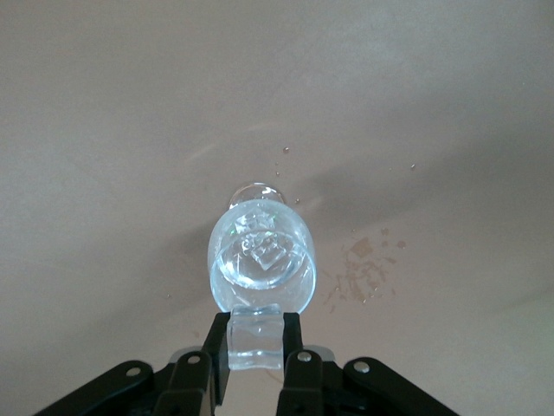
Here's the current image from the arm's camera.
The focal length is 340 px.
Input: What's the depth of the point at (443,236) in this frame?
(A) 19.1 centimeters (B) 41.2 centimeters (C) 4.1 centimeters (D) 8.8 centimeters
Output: B
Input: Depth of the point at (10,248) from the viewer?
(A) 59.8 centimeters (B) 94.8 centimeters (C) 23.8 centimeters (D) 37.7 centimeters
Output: D
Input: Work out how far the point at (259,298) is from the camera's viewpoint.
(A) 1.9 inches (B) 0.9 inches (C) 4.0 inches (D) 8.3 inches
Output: D
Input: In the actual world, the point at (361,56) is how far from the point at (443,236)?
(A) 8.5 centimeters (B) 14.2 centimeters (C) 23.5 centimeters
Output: C
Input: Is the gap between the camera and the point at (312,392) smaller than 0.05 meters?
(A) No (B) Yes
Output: A
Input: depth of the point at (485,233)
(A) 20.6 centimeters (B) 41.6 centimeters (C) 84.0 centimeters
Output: B
